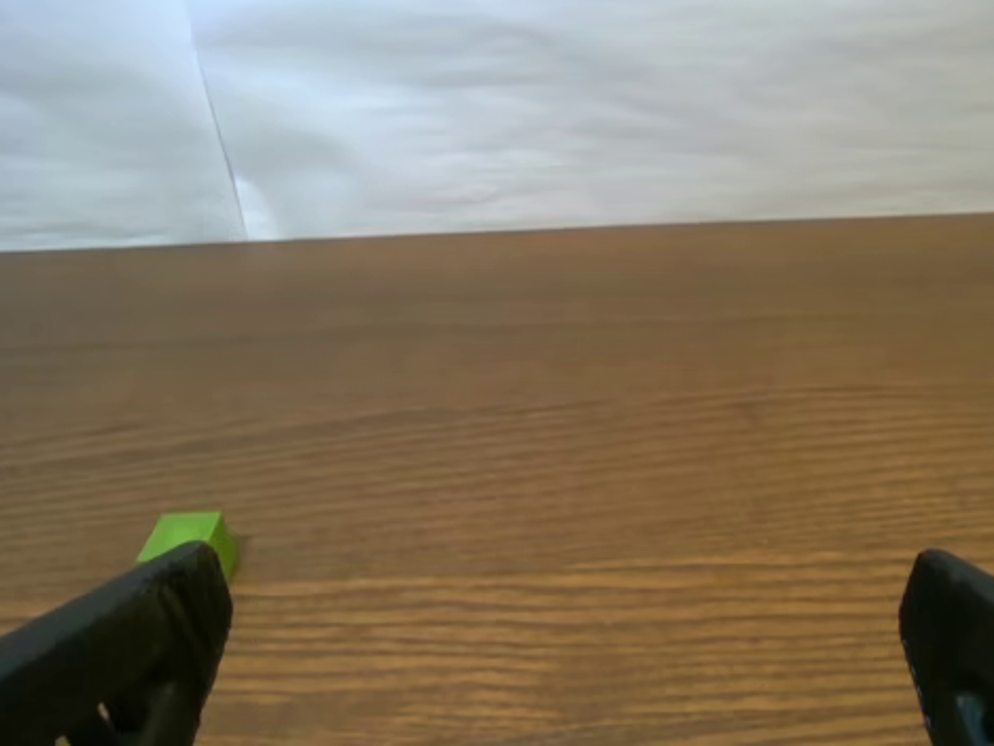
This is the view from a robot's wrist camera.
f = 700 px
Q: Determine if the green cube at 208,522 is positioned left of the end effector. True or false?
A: True
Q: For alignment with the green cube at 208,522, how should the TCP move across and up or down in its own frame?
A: Left: 6.2 inches, then down: 5.0 inches
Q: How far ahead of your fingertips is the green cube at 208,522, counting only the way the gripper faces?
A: 6.3 inches
